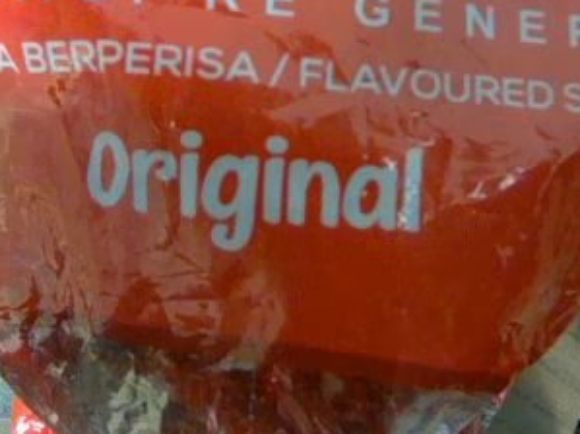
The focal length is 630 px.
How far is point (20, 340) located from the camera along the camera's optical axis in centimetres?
6.5

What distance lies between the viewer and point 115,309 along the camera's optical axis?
60 mm

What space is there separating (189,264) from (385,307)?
0.018 metres

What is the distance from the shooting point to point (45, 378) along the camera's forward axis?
0.066 metres

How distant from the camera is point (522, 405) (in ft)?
0.380

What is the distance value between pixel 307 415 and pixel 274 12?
1.50 inches

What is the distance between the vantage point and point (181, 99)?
54mm

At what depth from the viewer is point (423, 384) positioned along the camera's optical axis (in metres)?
0.061

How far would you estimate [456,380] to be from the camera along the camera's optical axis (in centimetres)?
6.1

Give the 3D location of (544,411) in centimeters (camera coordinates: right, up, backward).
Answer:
(4.7, -3.6, -11.6)

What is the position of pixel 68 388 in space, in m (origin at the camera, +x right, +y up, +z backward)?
(-0.023, -0.018, -0.066)

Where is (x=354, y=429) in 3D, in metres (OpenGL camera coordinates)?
(0.006, -0.021, -0.063)

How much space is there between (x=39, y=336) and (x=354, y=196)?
35 mm

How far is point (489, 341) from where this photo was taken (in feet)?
0.198

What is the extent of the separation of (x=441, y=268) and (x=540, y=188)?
1.1cm

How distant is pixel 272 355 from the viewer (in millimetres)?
60
